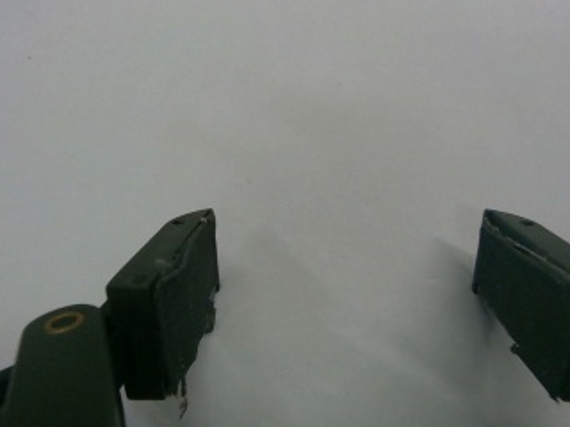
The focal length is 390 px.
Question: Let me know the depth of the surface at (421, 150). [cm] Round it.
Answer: 12 centimeters.

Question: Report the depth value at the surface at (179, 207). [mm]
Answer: 119 millimeters.

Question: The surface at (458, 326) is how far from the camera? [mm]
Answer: 97 millimeters.

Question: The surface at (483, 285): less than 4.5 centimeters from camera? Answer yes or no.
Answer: No.

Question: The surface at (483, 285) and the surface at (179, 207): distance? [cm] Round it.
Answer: 9 centimeters.

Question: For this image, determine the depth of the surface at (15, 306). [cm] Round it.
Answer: 11 centimeters.

